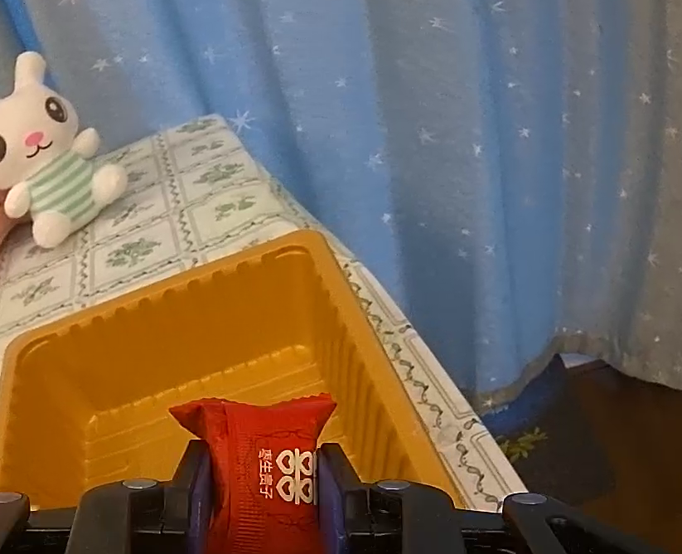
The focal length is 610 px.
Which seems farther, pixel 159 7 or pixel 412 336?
pixel 159 7

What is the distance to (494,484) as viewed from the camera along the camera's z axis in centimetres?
28.9

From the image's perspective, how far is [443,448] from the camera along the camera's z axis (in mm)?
313

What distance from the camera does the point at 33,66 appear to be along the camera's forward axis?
56.2 centimetres

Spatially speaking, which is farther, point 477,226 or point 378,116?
point 477,226

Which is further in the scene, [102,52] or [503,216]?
[503,216]

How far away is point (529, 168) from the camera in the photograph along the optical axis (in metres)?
0.95

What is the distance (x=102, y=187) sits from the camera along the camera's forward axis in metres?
0.59

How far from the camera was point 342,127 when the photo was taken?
0.88 metres

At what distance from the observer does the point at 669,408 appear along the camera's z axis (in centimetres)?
114.0

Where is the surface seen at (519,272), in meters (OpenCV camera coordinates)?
(0.316, -0.010, 1.066)

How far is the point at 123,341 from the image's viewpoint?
14.63 inches

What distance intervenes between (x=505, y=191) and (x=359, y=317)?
0.71 metres

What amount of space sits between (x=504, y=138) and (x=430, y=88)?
0.15 meters

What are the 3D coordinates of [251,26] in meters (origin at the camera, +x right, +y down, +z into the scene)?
(-0.112, -0.336, 0.777)

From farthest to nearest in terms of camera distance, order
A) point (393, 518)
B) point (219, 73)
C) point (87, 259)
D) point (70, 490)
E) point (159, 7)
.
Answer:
point (219, 73)
point (159, 7)
point (87, 259)
point (70, 490)
point (393, 518)

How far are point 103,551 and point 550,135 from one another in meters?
0.97

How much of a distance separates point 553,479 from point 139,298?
37.50 inches

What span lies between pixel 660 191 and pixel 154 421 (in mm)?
917

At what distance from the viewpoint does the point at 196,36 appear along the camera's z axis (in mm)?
759

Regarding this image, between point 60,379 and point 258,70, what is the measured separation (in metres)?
0.57

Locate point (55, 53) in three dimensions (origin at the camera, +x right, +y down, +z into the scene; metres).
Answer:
(-0.350, -0.287, 0.686)

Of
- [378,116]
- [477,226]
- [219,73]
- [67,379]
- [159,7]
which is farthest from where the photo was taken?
[477,226]
